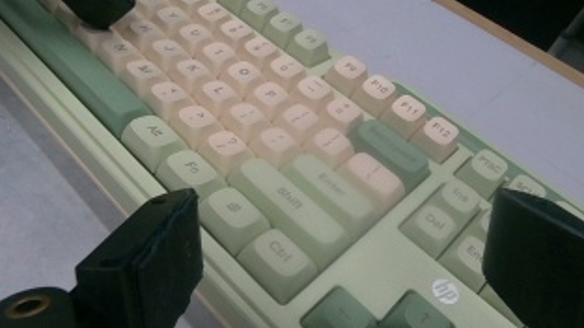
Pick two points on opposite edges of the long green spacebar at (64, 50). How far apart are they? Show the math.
Physical size ≈ 1.6 cm
Endpoints: (50, 65), (75, 40)
Apparent size = √((75 − 50)² + (65 − 40)²) = 35 px
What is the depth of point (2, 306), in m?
0.063
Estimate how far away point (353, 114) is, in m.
0.186
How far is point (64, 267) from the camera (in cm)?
14.3
